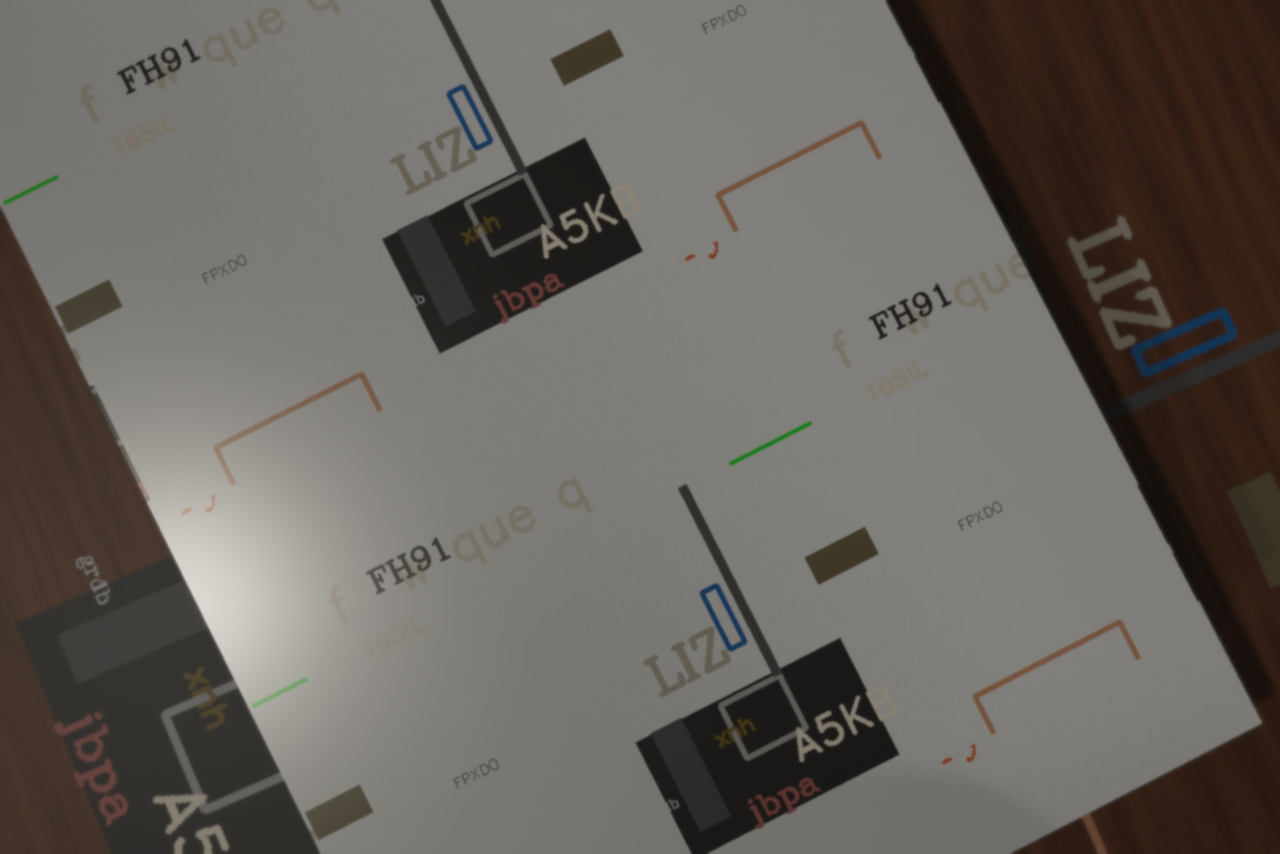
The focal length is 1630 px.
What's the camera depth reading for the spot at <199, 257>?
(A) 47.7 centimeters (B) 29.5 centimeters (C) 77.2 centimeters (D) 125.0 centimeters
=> B
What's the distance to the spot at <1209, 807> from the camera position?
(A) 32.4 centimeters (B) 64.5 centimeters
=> A
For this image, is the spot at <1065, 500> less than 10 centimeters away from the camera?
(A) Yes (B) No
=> B
